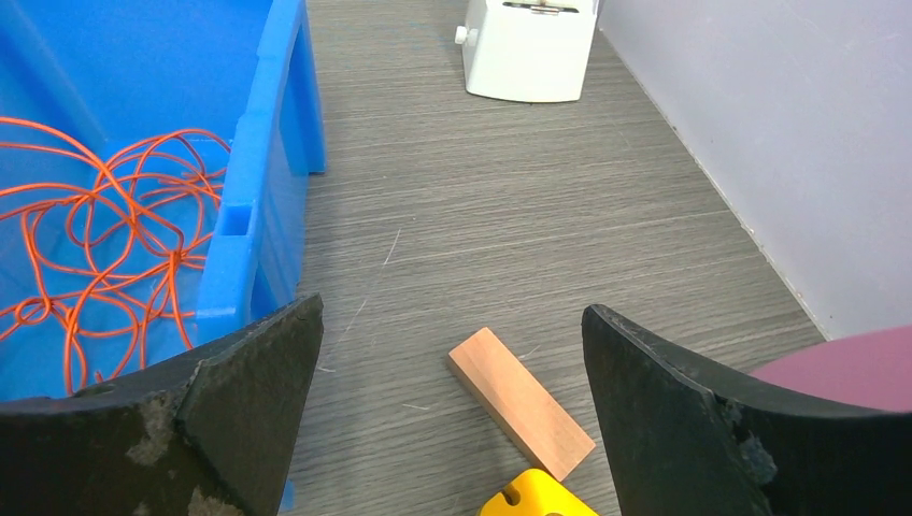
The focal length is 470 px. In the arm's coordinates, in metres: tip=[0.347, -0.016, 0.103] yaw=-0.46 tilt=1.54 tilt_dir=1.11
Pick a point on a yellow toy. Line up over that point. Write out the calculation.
Yellow toy: at (533, 495)
Where the gripper would land: (434, 410)
Error right in the image ≈ 0.041 m
Error up in the image ≈ -0.039 m
Image right, in the arm's axes = (cos(yaw), sin(yaw)) = (cos(-0.46), sin(-0.46)) = (0.896, -0.444)
Image up, in the arm's axes = (-sin(yaw), cos(yaw)) = (0.444, 0.896)
Move = error right × image right + error up × image up = 0.041 × (0.896, -0.444) + (-0.039) × (0.444, 0.896) = (0.019, -0.053) m
New position = tip + move = (0.347, -0.016) + (0.019, -0.053) = (0.366, -0.069) m
Distance to move = √(0.019² + (-0.053)²) = 0.056 m
Already lined up (within 0.02 m)? 0.056 ≥ 0.02, so no
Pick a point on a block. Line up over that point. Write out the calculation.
Block: at (549, 438)
Where the gripper would land: (434, 410)
Error right in the image ≈ 0.051 m
Error up in the image ≈ -0.015 m
Image right, in the arm's axes = (cos(yaw), sin(yaw)) = (cos(-0.46), sin(-0.46)) = (0.896, -0.444)
Image up, in the arm's axes = (-sin(yaw), cos(yaw)) = (0.444, 0.896)
Move = error right × image right + error up × image up = 0.051 × (0.896, -0.444) + (-0.015) × (0.444, 0.896) = (0.039, -0.036) m
New position = tip + move = (0.347, -0.016) + (0.039, -0.036) = (0.386, -0.052) m
Distance to move = √(0.039² + (-0.036)²) = 0.053 m
Already lined up (within 0.02 m)? 0.053 ≥ 0.02, so no
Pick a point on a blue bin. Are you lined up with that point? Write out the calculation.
Blue bin: at (125, 70)
Where the gripper would land: (434, 410)
Error right in the image ≈ -0.182 m
Error up in the image ≈ 0.161 m
Image right, in the arm's axes = (cos(yaw), sin(yaw)) = (cos(-0.46), sin(-0.46)) = (0.896, -0.444)
Image up, in the arm's axes = (-sin(yaw), cos(yaw)) = (0.444, 0.896)
Move = error right × image right + error up × image up = -0.182 × (0.896, -0.444) + 0.161 × (0.444, 0.896) = (-0.092, 0.225) m
New position = tip + move = (0.347, -0.016) + (-0.092, 0.225) = (0.255, 0.209) m
Distance to move = √((-0.092)² + 0.225²) = 0.243 m
Lined up (within 0.02 m)? 0.243 ≥ 0.02, so no
